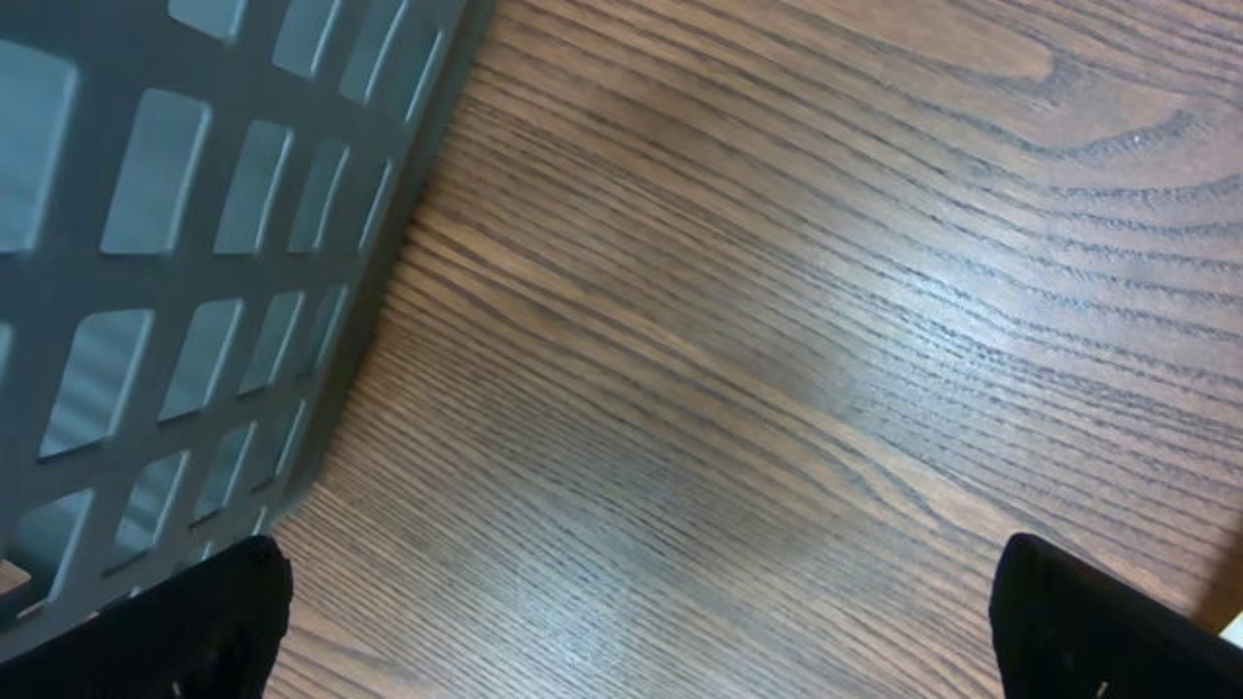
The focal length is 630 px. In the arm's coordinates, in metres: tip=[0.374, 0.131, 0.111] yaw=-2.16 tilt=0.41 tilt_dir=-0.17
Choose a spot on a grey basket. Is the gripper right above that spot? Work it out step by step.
Grey basket: pixel (222, 125)
Where the gripper would land: (684, 422)
Gap right in the picture ~ -0.082 m
Gap up in the picture ~ 0.074 m
Picture right, in the arm's axes = (cos(yaw), sin(yaw)) = (cos(-2.16), sin(-2.16)) = (-0.556, -0.831)
Picture up, in the arm's axes = (-sin(yaw), cos(yaw)) = (0.831, -0.556)
Move = gap right * picture right + gap up * picture up = -0.082 * (-0.556, -0.831) + 0.074 * (0.831, -0.556) = (0.107, 0.027) m
Target = tip + move = (0.374, 0.131) + (0.107, 0.027) = (0.481, 0.158) m
Length of the move = sqrt(0.107**2 + 0.027**2) = 0.110 m
Lined up (within 0.02 m)? 0.110 >= 0.02, so no
